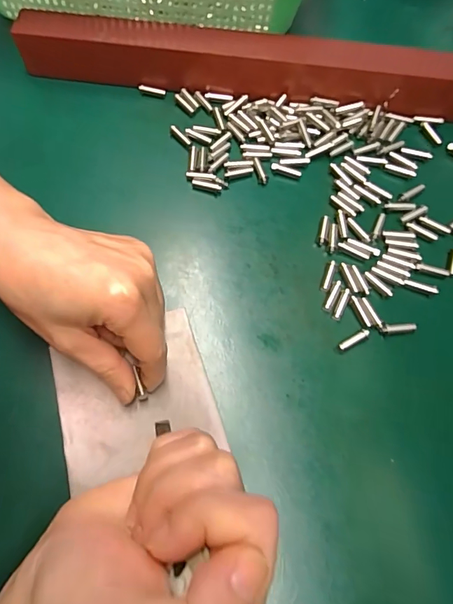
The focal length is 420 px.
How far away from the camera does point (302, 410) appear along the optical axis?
253 mm

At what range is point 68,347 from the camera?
20.9cm

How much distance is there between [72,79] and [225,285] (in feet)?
0.700

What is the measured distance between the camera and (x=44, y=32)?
29.4cm

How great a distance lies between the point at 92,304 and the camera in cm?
18.8

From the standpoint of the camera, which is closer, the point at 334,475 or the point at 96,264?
the point at 96,264

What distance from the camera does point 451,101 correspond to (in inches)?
12.62

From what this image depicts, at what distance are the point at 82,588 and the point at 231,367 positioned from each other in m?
0.151

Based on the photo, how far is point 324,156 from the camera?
31.4 cm

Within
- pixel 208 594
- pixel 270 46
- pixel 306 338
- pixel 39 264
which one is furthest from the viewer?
pixel 270 46

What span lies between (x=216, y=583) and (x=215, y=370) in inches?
5.74

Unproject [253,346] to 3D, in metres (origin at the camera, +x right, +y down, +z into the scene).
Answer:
(0.016, 0.028, 0.265)

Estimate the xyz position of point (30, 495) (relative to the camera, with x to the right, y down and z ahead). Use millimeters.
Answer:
(-106, 104, 220)

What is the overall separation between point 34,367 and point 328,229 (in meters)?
0.209

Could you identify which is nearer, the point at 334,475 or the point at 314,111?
the point at 334,475

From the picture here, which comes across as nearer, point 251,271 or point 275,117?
point 251,271

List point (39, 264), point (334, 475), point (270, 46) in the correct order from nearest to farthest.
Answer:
1. point (39, 264)
2. point (334, 475)
3. point (270, 46)

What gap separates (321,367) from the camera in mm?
263

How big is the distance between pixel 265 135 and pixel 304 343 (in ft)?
0.517

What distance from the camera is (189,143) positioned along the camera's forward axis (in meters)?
0.312

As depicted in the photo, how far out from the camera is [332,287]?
276 mm

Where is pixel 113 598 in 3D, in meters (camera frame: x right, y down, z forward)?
(-0.033, 0.084, 0.118)

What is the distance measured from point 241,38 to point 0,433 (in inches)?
12.06
